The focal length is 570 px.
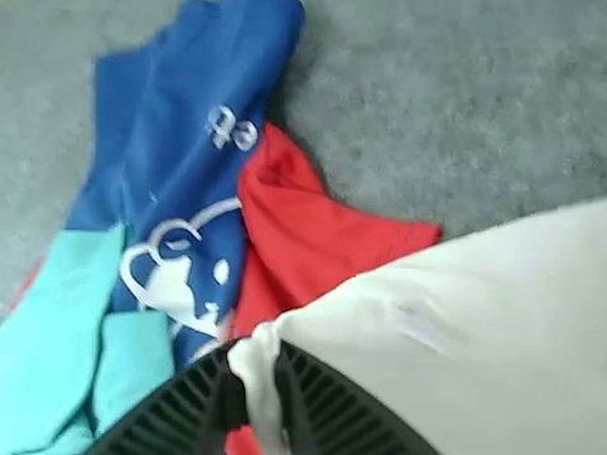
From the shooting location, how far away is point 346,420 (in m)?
0.101

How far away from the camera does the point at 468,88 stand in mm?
283

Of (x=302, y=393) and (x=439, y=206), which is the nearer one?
(x=302, y=393)

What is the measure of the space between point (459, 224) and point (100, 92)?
0.826ft

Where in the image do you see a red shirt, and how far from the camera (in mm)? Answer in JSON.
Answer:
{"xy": [295, 233], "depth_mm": 270}

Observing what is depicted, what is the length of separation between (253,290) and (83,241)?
4.11 inches

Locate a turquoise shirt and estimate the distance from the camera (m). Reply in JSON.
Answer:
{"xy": [49, 339], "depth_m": 0.269}

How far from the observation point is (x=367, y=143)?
0.962 feet

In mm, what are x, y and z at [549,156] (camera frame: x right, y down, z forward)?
(108, -31, 255)

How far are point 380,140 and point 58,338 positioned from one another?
18.4 centimetres

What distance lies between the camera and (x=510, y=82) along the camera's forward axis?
276 mm

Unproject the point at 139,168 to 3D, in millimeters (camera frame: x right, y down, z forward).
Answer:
(-86, -31, 300)

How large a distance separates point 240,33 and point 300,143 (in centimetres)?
6.5

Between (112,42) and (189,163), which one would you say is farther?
(112,42)

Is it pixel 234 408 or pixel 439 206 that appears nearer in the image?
pixel 234 408

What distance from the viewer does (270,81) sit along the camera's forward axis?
11.66 inches

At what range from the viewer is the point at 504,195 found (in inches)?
10.05

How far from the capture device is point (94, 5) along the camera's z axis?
1.421 feet

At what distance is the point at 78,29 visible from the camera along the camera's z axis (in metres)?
0.429
